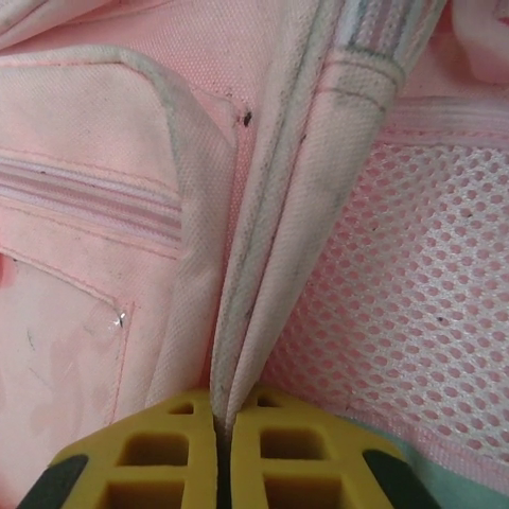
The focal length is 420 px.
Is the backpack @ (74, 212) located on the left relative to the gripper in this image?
Yes

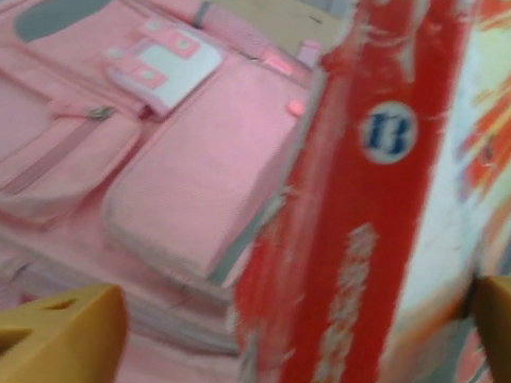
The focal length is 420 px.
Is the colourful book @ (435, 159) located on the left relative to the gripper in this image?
No

